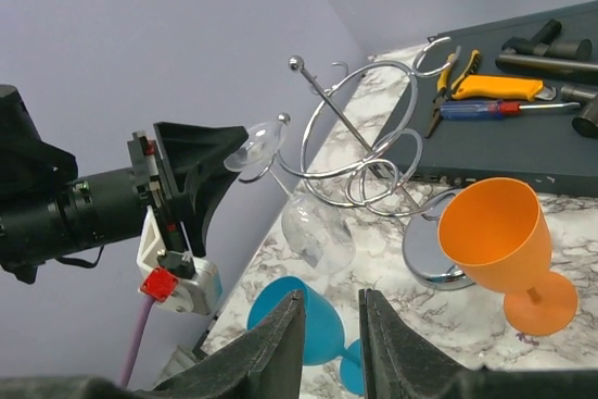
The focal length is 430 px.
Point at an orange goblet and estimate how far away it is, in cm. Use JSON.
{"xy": [493, 226], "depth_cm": 39.2}
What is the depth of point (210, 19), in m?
0.73
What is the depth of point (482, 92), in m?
0.58
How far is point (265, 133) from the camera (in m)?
0.40
